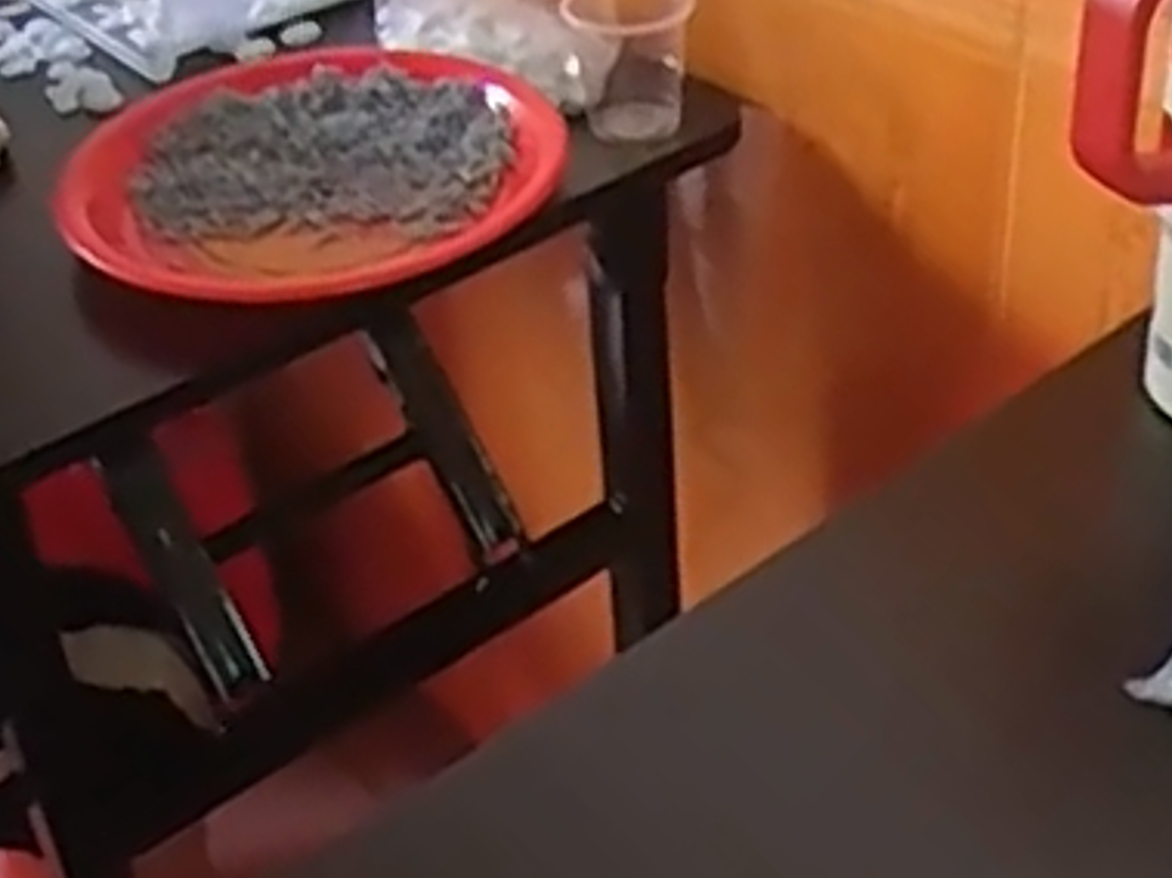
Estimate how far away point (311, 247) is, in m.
0.816
